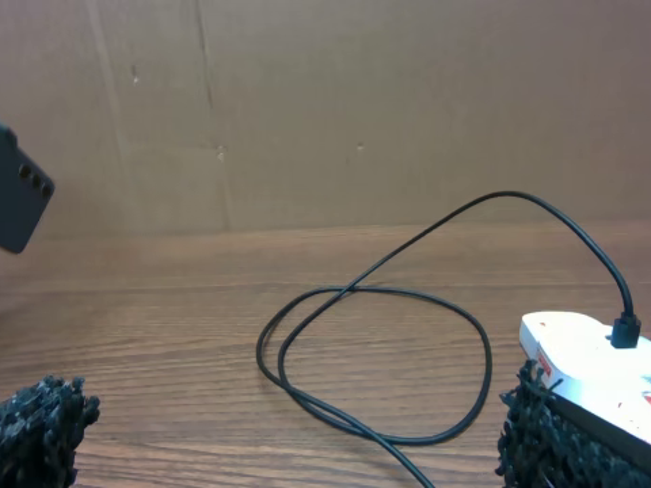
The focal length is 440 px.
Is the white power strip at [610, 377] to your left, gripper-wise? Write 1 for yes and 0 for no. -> 0
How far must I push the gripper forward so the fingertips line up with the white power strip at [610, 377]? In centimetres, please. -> 14
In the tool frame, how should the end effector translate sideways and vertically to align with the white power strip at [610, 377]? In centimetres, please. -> 19 right, 12 down
